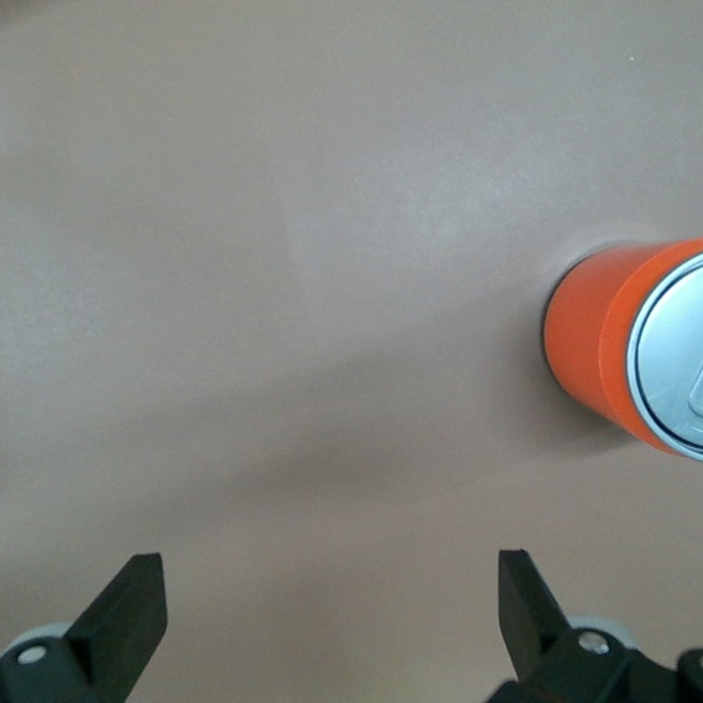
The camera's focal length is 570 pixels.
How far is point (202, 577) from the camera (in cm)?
67.8
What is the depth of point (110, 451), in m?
0.658
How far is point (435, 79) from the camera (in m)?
0.584
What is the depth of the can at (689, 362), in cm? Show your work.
True size ≈ 16.3 cm
Opposite edges: (689, 240), (689, 456)
Apparent size = 456 − 240 = 216 px
Distance from the camera = focal length × true size / apparent size = 570 × 16.3 / 216 = 43.0 cm
